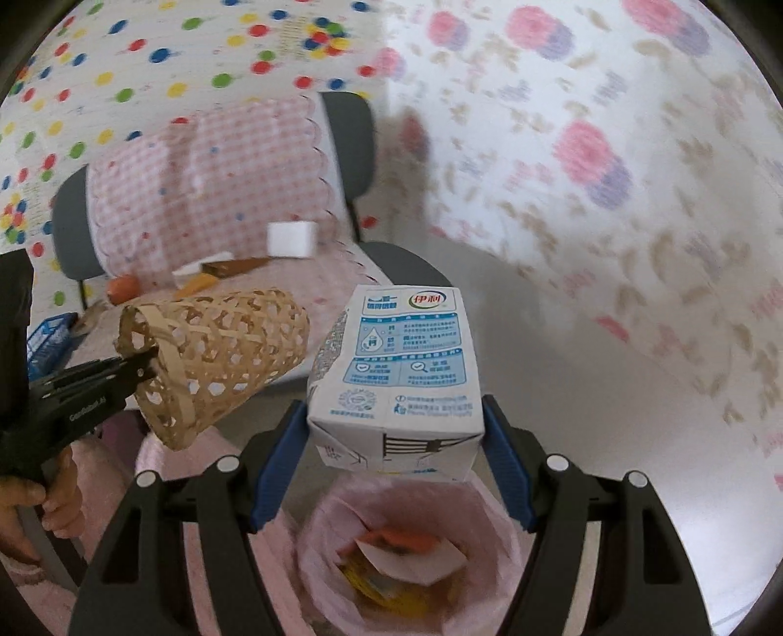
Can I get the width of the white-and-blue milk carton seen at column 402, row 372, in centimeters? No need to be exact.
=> 7
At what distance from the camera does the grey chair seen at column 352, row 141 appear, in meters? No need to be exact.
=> 0.53
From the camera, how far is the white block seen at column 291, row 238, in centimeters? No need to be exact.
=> 53
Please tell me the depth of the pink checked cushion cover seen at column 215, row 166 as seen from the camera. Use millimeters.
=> 461
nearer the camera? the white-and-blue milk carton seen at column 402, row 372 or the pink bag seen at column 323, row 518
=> white-and-blue milk carton
